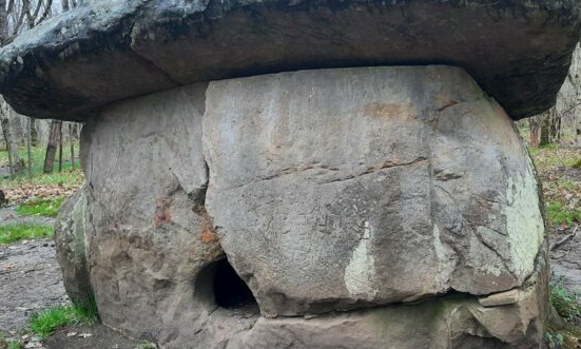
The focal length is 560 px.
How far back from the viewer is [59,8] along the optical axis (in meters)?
26.7

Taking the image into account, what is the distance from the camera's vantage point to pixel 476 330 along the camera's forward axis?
101 inches

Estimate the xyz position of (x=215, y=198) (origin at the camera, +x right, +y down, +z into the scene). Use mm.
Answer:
(-382, 123, 2915)

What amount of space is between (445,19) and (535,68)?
2.16 ft

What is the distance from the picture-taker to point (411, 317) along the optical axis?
2.68m

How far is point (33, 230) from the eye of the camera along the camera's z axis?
7410 mm

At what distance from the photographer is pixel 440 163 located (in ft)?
8.61

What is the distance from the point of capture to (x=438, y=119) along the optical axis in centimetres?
267

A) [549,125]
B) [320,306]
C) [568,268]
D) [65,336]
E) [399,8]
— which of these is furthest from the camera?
[549,125]

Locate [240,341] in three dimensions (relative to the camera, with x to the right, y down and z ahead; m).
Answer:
(-0.25, 0.85, 2.93)

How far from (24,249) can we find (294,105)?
501cm

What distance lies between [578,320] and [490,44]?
2061 millimetres

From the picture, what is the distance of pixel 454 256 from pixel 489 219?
0.79 ft

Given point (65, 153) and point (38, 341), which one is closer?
point (38, 341)

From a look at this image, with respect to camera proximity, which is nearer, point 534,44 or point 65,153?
point 534,44

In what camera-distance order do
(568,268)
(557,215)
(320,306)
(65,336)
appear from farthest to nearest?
(557,215) → (568,268) → (65,336) → (320,306)

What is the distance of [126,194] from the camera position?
11.0 ft

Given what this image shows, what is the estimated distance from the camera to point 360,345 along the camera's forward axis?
8.76 ft

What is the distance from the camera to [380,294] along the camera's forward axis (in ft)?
8.64

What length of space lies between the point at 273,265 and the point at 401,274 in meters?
0.62

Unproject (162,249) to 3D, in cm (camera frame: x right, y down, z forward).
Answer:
(-71, 41, 317)

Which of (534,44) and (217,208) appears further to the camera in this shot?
(217,208)

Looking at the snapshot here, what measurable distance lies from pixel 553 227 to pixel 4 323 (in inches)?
212
